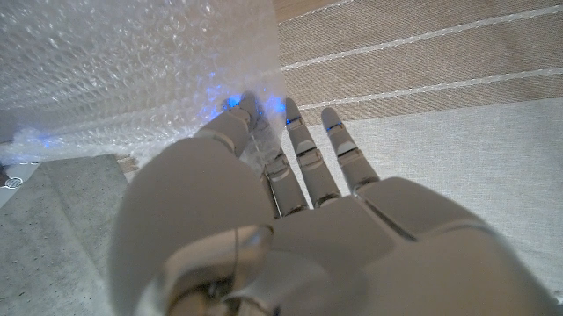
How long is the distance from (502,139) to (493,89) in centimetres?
11.7

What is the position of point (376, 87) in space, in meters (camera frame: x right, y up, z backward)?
(0.260, 0.184, -0.515)

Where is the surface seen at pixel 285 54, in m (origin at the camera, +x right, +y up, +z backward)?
(0.023, 0.281, -0.549)

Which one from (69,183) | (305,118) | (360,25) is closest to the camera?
(360,25)

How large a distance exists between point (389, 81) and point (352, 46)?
125 millimetres

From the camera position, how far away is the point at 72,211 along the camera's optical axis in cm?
74.1

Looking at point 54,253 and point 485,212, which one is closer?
point 485,212

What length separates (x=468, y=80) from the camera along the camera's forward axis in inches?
18.00

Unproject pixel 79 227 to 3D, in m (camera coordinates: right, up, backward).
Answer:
(-0.761, -0.228, -0.754)

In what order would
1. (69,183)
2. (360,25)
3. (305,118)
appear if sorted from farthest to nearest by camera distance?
(69,183) > (305,118) > (360,25)

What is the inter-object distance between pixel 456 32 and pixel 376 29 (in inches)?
6.50

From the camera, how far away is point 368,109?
21.19 inches

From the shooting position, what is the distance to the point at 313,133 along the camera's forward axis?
1.975ft

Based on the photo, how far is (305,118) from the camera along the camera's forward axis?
23.33 inches

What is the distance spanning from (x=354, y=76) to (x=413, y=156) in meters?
0.262

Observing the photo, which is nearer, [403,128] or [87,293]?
[403,128]

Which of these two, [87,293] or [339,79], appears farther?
[87,293]

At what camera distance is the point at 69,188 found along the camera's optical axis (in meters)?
0.740

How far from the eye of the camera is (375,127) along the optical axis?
549 mm

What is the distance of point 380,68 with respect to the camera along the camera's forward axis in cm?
49.9

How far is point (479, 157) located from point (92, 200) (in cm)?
132.2

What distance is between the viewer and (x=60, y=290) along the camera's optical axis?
68.3 centimetres

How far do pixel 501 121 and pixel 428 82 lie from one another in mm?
188
